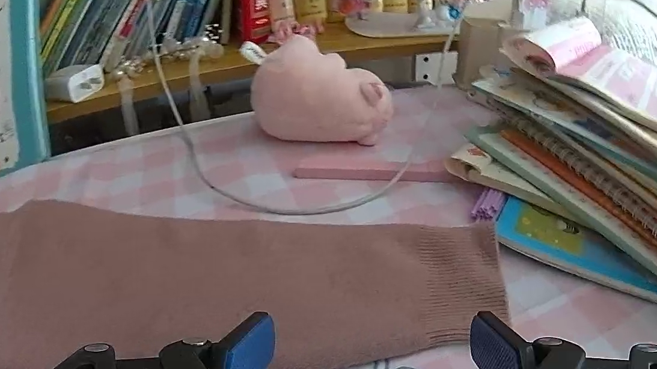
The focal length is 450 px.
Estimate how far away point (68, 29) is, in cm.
36.8
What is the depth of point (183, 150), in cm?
35.1
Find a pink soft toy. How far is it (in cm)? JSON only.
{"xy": [306, 95], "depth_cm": 32.1}
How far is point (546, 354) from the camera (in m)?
0.088
